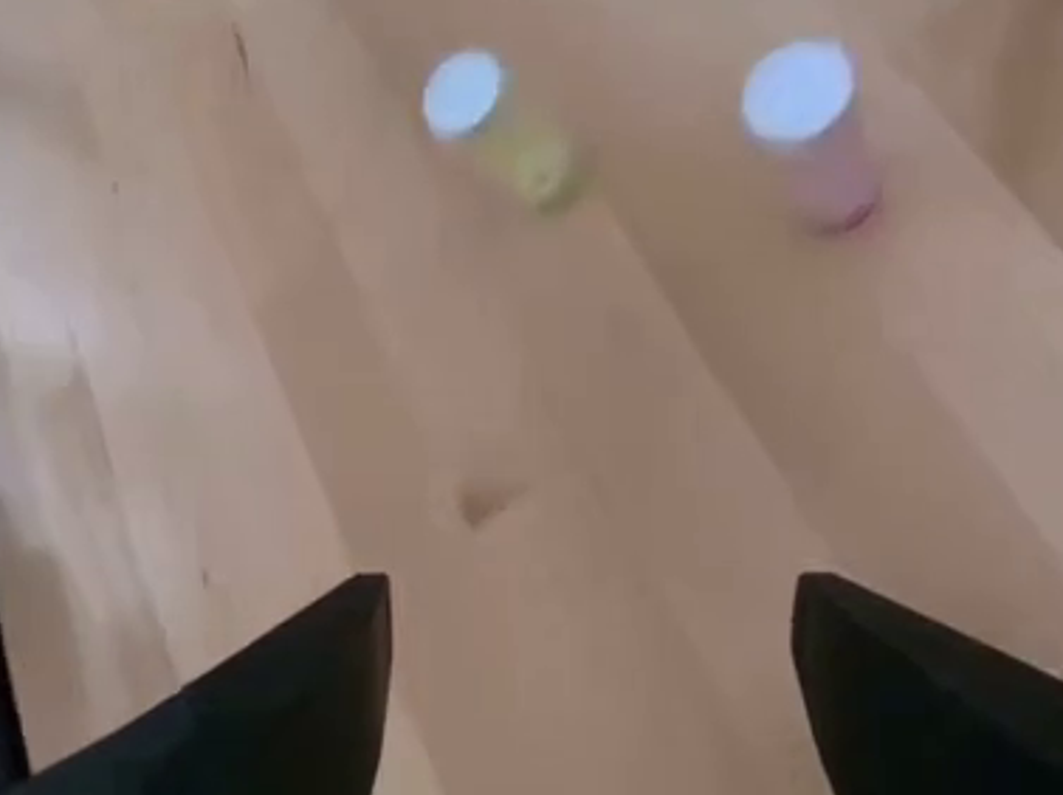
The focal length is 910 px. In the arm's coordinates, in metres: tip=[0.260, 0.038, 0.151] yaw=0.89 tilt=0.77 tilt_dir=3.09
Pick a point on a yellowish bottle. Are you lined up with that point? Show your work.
Yellowish bottle: at (477, 119)
Spot straight below the gripper: (842, 641)
Gap right in the image ≈ -0.075 m
Gap up in the image ≈ 0.144 m
Image right, in the arm's axes = (cos(yaw), sin(yaw)) = (cos(0.89), sin(0.89)) = (0.629, 0.777)
Image up, in the arm's axes = (-sin(yaw), cos(yaw)) = (-0.777, 0.629)
Move = gap right × image right + gap up × image up = -0.075 × (0.629, 0.777) + 0.144 × (-0.777, 0.629) = (-0.159, 0.032) m
Goal = tip + move = (0.260, 0.038) + (-0.159, 0.032) = (0.101, 0.070) m
Length of the move = √((-0.159)² + 0.032²) = 0.162 m
Lined up (within 0.02 m)? 0.162 ≥ 0.02, so no
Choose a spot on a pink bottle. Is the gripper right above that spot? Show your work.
Pink bottle: at (805, 125)
Spot straight below the gripper: (842, 641)
Gap right in the image ≈ 0.012 m, after correcting for the viewing angle (in raw pixels, the point is left of the landing spot)
Gap up in the image ≈ 0.117 m
Image right, in the arm's axes = (cos(yaw), sin(yaw)) = (cos(0.89), sin(0.89)) = (0.629, 0.777)
Image up, in the arm's axes = (-sin(yaw), cos(yaw)) = (-0.777, 0.629)
Move = gap right × image right + gap up × image up = 0.012 × (0.629, 0.777) + 0.117 × (-0.777, 0.629) = (-0.083, 0.083) m
Goal = tip + move = (0.260, 0.038) + (-0.083, 0.083) = (0.177, 0.121) m
Length of the move = √((-0.083)² + 0.083²) = 0.117 m
Lined up (within 0.02 m)? 0.117 ≥ 0.02, so no
